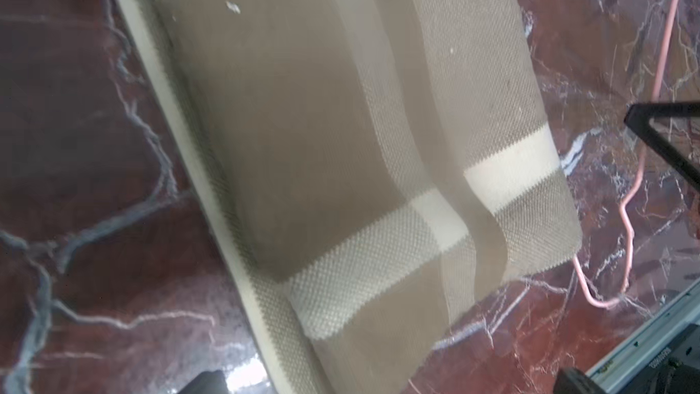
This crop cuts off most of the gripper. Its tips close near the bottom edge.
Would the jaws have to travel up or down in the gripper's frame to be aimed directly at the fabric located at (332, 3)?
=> Up
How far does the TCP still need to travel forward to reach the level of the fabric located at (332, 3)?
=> Around 13.1 cm
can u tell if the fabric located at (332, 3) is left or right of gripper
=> Left
